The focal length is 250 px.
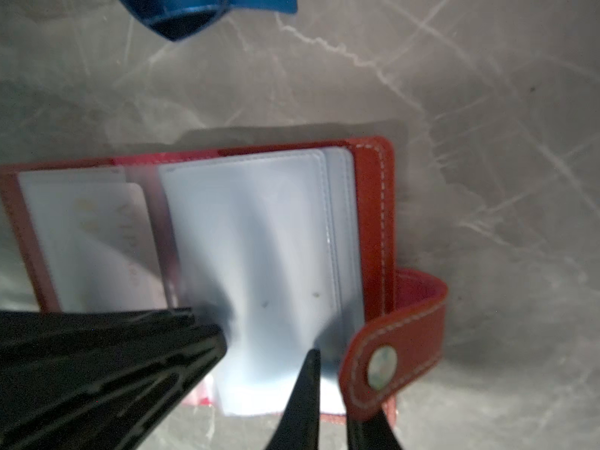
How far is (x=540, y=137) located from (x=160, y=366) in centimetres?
12.2

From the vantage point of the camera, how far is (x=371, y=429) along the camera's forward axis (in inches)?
2.39

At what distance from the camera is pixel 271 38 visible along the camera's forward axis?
71 mm

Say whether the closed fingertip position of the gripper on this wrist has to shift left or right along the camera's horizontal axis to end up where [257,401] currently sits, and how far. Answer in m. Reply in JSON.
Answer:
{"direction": "left", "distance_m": 0.025}

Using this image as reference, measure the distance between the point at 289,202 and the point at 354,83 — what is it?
3.7cm

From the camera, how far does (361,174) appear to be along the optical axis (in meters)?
0.073

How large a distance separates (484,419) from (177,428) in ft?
0.432

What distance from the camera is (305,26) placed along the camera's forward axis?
6.8 cm

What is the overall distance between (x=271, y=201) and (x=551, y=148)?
78mm

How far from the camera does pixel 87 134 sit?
0.315 feet

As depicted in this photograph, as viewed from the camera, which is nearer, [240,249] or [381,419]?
[381,419]

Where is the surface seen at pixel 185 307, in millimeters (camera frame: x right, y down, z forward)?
(-42, 29, 99)

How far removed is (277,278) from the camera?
0.085m

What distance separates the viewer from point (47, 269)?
0.113m

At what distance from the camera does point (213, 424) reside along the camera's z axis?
0.118 metres

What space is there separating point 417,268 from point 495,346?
3.6 centimetres

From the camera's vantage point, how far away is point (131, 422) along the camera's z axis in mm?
75

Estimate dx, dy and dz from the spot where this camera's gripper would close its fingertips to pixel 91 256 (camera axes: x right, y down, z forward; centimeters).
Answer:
(-8.9, -3.8, 0.9)

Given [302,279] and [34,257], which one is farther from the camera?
[34,257]

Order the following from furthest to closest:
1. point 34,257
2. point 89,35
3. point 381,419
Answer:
point 34,257 → point 89,35 → point 381,419

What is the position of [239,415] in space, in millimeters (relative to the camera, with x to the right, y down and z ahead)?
(-25, 74, 109)

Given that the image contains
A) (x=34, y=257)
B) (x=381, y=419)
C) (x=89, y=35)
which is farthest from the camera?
(x=34, y=257)

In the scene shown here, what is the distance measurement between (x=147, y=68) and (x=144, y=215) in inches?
1.78

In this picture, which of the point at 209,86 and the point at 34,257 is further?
the point at 34,257

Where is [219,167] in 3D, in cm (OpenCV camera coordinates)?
(-2.5, -1.7, 8.3)

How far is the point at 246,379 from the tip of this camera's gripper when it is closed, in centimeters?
2.9

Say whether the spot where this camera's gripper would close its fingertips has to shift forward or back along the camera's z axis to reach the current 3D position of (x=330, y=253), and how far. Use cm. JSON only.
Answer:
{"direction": "back", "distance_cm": 1.7}
